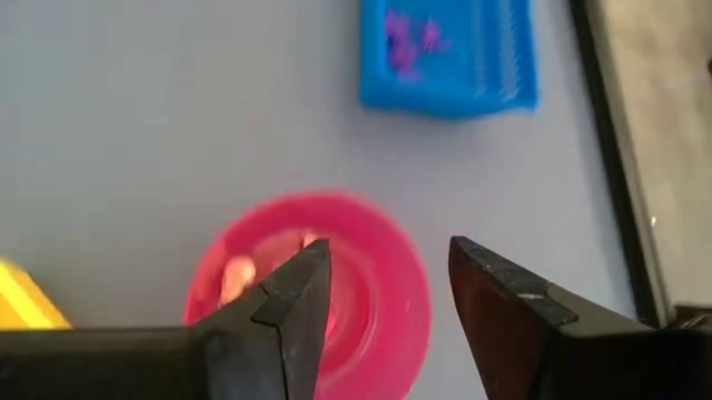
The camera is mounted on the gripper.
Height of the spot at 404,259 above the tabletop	3.6cm
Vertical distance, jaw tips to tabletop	11.4cm
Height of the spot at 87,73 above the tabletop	0.0cm
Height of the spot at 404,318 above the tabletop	2.7cm
